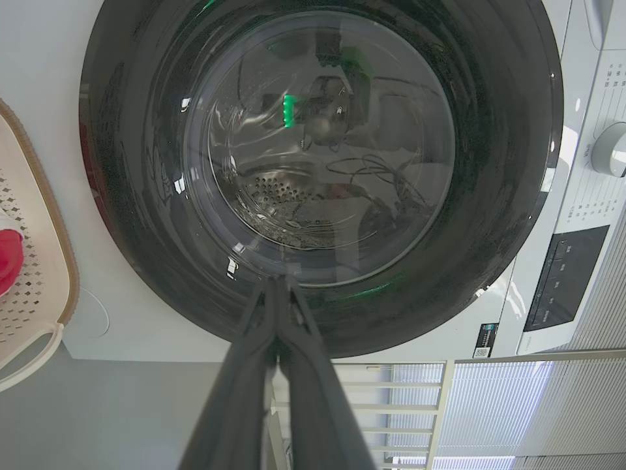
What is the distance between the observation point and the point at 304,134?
13.22 inches

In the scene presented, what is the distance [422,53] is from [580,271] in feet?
1.03

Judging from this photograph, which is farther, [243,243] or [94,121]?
[243,243]

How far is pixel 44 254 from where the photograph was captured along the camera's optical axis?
13.82 inches

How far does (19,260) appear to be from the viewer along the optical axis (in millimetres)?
309

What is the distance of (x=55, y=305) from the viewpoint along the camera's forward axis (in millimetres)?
349

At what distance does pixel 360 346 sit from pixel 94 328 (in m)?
0.39

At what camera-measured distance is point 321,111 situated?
0.33 metres

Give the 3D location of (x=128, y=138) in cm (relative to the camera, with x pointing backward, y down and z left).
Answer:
(-28.4, -9.2, 17.7)

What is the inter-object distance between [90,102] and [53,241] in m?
0.19

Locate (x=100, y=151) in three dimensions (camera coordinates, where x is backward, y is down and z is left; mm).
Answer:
(-286, -81, 207)

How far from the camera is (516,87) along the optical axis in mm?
274

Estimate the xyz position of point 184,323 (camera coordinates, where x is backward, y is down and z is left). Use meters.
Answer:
(-0.429, 0.125, 0.179)

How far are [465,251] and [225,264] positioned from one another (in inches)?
10.35

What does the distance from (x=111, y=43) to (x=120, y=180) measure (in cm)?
12.4

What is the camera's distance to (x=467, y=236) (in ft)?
1.10

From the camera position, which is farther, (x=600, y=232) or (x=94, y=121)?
(x=600, y=232)

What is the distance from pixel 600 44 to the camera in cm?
27.8

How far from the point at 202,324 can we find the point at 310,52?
0.32 metres

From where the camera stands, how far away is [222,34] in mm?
271
